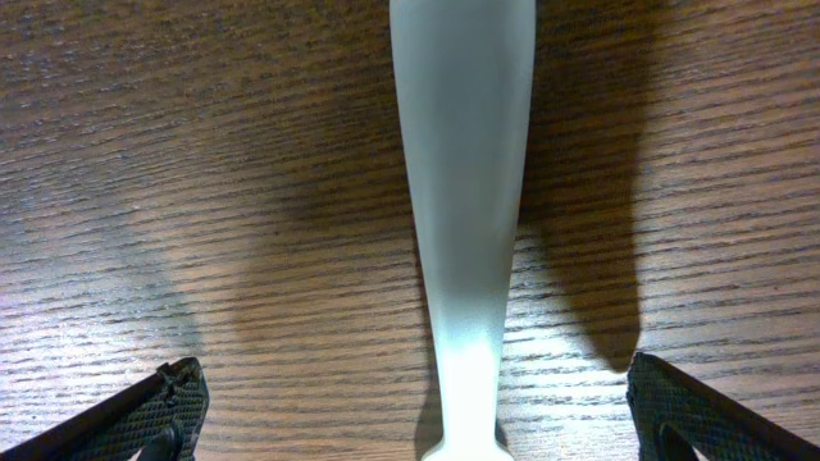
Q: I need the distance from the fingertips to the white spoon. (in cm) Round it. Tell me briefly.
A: Something like 7 cm.
